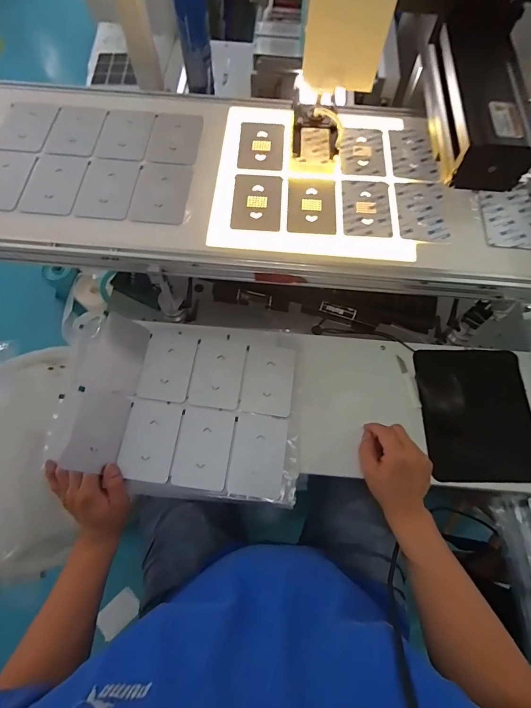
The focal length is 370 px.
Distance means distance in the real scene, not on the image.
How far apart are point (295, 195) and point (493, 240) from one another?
0.987 feet

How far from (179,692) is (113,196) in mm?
588

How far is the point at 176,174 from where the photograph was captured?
0.574 m

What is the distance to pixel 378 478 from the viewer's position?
0.523m

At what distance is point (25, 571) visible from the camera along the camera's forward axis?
66.4cm

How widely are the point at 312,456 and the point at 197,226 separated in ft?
1.266

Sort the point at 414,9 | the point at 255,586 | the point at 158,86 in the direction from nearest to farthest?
the point at 255,586 → the point at 414,9 → the point at 158,86

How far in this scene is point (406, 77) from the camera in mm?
696

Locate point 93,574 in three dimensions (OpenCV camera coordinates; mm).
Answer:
(-234, 300, 498)

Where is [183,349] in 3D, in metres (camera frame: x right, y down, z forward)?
(-0.137, -0.008, 0.613)

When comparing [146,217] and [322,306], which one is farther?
[322,306]

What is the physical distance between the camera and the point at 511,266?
0.524 meters

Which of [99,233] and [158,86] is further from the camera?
[158,86]

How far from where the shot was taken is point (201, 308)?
692mm

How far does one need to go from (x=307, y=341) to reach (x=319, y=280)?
0.119m

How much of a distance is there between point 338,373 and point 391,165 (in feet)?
1.142

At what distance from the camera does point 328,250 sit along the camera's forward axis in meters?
0.523

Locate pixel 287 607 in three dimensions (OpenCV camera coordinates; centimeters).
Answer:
(2.0, 22.7, 32.8)

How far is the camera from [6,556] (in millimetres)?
632

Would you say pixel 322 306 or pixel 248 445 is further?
pixel 322 306

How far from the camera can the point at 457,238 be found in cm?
53.6

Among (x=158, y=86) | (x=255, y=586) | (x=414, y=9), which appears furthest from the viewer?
(x=158, y=86)

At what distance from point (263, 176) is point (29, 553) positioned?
0.772 m
